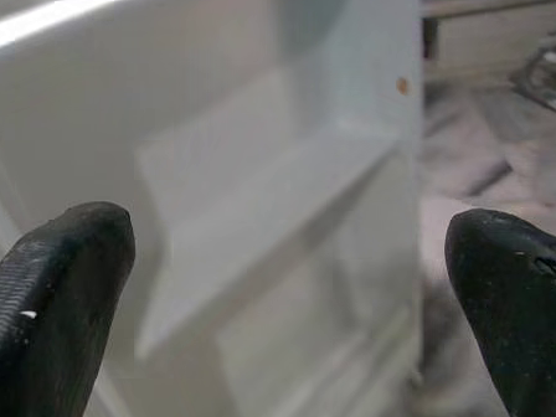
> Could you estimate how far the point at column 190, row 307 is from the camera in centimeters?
The camera is 41.3 centimeters from the point at column 190, row 307.
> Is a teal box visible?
No
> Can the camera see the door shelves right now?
Yes
